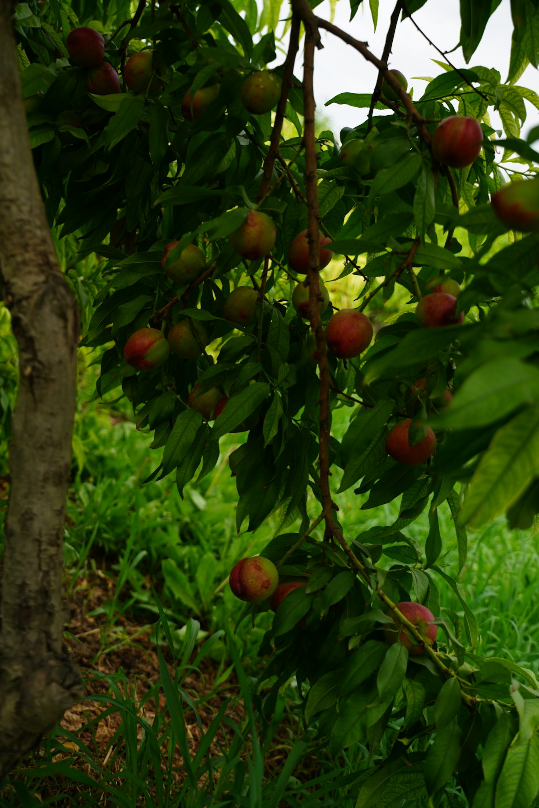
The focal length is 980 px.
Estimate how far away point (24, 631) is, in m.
0.908
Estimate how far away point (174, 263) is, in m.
1.110
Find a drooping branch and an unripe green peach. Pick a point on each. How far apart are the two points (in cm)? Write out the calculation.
Drooping branch: pixel (280, 106), depth ≈ 110.3 cm
Unripe green peach: pixel (254, 578), depth ≈ 112.9 cm
Offset in the image plane ≈ 53.6 cm
Depth offset = 112.9 - 110.3 = 2.6 cm
Distance = √(offset in the image plane² + depth offset²) = √(53.6² + 2.6²) = 53.7 cm
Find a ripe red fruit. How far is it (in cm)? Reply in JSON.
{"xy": [418, 621], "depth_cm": 112.3}
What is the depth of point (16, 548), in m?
0.911
